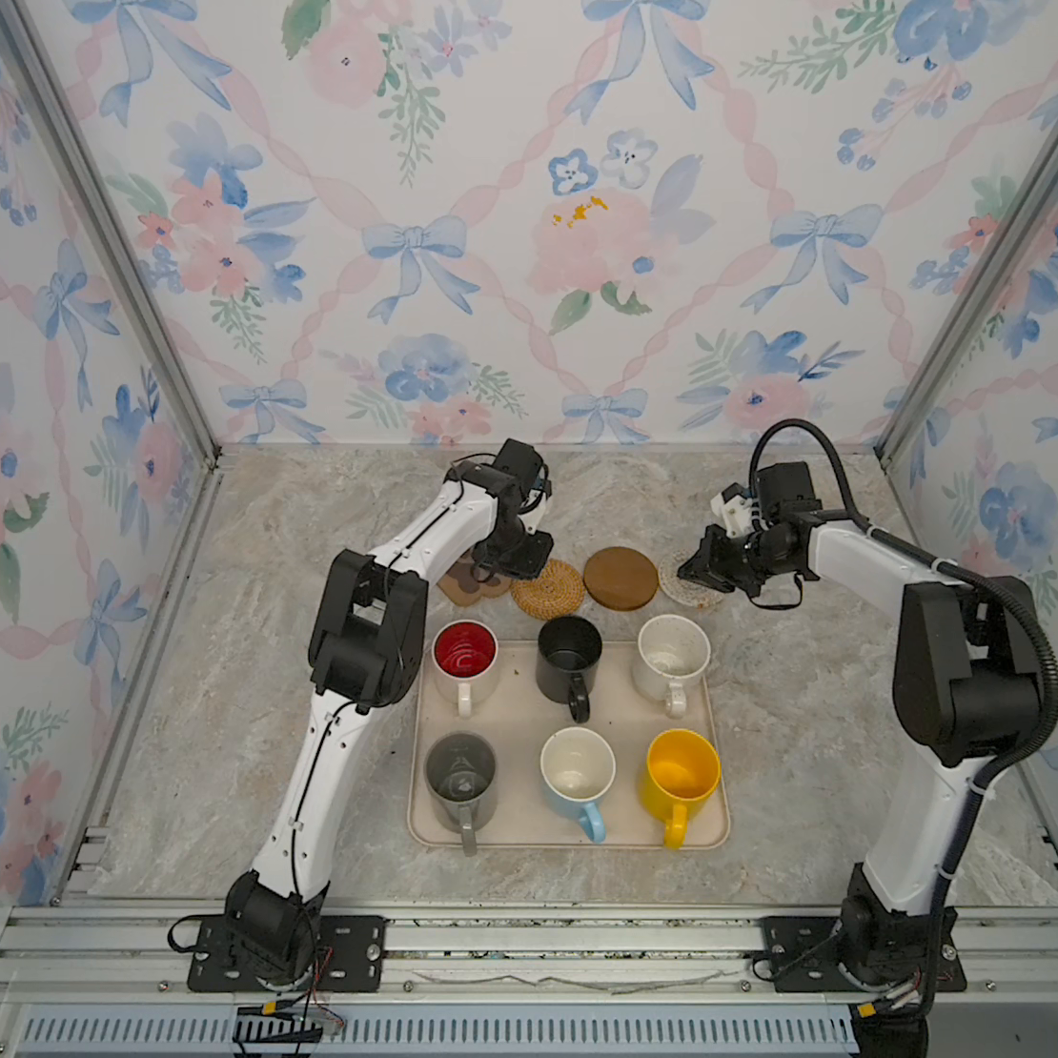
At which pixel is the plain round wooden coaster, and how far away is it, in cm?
(619, 579), 105.9 cm
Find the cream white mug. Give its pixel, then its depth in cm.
(674, 655), 96.1 cm
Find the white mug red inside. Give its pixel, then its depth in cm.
(464, 655), 95.3 cm
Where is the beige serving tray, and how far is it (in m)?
(516, 721), 0.924 m
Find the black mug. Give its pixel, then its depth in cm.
(568, 654), 96.3 cm
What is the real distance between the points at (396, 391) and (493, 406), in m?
0.162
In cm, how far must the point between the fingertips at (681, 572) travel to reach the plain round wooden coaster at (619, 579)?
9.9
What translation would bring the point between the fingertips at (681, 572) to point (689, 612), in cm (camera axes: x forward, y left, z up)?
2.7, -1.9, -6.0
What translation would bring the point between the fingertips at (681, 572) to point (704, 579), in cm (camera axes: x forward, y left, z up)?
-7.9, -1.2, -0.4
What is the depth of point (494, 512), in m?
0.791
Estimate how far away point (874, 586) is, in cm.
64.6
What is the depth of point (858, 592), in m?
0.682
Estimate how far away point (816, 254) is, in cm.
99.1
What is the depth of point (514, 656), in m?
0.979
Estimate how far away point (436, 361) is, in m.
1.131
